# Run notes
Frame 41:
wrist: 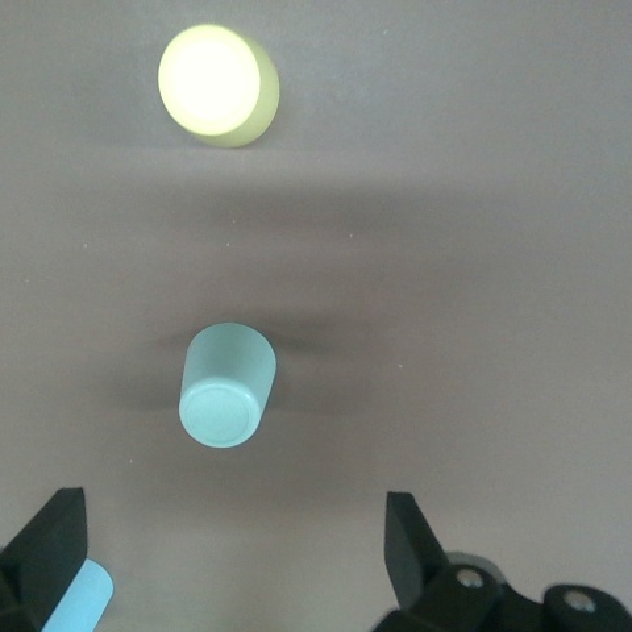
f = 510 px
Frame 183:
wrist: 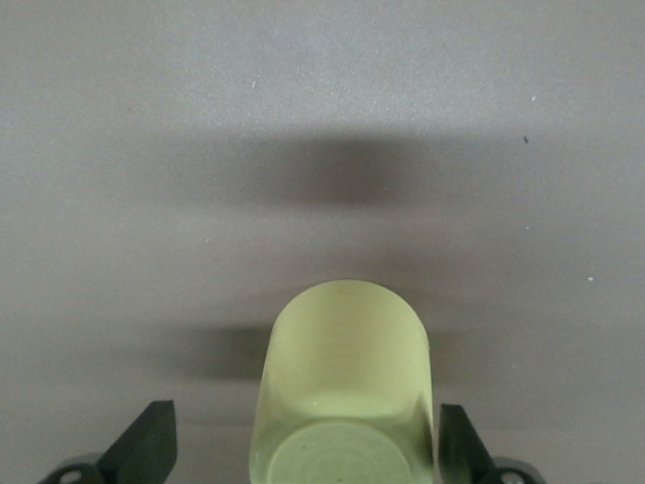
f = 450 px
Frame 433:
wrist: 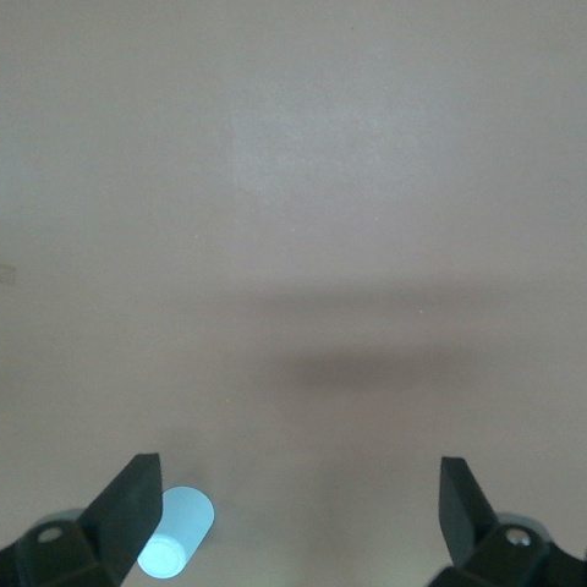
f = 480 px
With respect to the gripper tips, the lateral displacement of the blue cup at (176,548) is 16 centimetres left.
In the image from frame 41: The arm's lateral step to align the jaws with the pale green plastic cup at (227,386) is 2 centimetres left.
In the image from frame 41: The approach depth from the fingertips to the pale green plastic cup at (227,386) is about 18 centimetres.
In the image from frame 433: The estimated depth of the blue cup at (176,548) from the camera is 50 centimetres.
